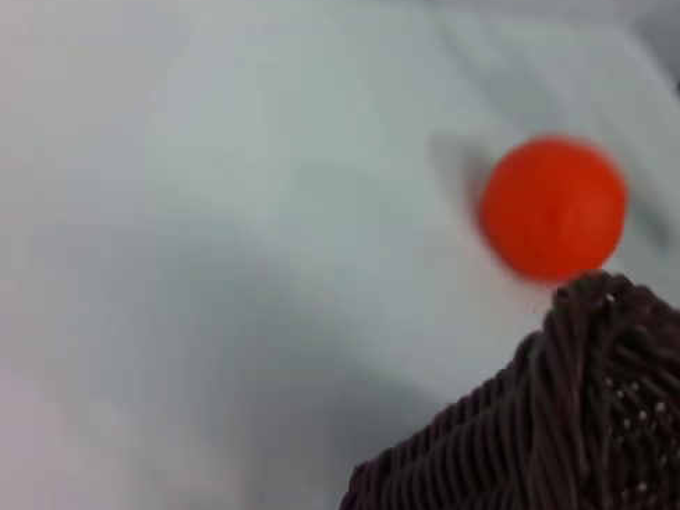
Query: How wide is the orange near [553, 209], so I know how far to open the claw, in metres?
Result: A grasp on the orange near [553, 209] requires a jaw opening of about 0.077 metres.
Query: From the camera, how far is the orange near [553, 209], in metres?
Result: The picture puts the orange near [553, 209] at a depth of 0.453 metres.
